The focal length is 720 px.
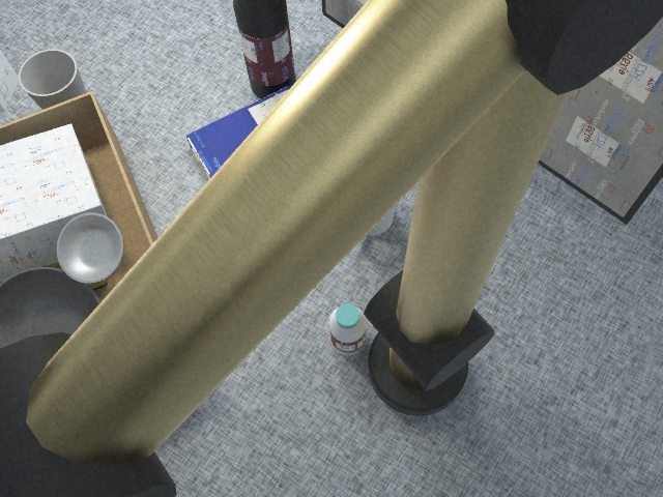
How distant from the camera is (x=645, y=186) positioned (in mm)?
900

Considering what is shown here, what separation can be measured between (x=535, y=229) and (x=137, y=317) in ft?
2.682

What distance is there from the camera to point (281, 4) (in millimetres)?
1016

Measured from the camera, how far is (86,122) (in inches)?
43.21

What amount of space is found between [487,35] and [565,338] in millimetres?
765

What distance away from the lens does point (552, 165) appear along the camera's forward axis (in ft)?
3.297

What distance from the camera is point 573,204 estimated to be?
108.4cm

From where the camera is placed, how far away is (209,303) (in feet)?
1.138

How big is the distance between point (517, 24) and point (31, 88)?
0.976 meters

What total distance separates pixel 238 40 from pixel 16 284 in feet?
1.803

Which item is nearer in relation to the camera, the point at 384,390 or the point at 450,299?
the point at 450,299

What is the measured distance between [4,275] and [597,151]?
0.807 m

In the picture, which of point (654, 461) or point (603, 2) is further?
point (654, 461)

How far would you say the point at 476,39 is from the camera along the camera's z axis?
309 mm

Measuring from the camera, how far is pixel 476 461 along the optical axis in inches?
36.71

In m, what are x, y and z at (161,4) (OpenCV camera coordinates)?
(-0.301, -0.431, 1.277)

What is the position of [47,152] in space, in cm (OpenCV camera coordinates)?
(-40.3, -13.6, 102.3)

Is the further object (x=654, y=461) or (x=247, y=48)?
(x=247, y=48)

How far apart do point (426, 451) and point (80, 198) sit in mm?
571

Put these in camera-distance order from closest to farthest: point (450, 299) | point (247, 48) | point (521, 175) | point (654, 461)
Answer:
point (521, 175) < point (450, 299) < point (654, 461) < point (247, 48)

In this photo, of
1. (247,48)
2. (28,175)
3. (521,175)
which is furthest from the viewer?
(247,48)

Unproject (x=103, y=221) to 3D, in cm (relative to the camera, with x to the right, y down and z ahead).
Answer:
(-30.5, -3.7, 96.4)

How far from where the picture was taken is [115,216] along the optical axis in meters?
1.097
